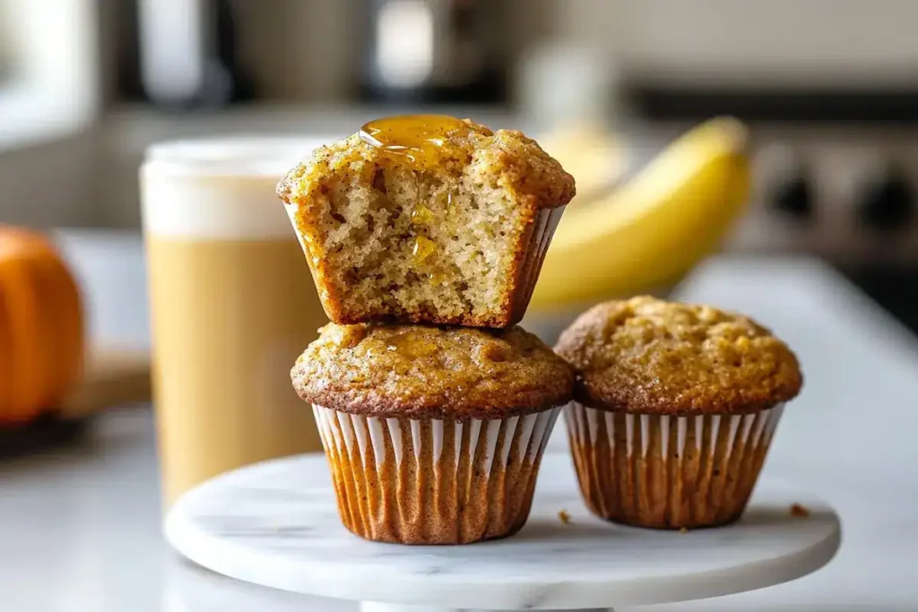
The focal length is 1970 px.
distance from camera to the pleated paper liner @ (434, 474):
49.2 cm
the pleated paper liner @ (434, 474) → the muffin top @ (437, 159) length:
8.0 cm
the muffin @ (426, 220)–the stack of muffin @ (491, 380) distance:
4.2 cm
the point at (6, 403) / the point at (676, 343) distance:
27.9 cm
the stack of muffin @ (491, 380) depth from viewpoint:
47.7 cm
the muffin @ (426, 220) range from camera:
48.0 cm
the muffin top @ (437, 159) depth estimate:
47.3 cm
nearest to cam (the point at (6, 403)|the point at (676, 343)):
The point at (676, 343)
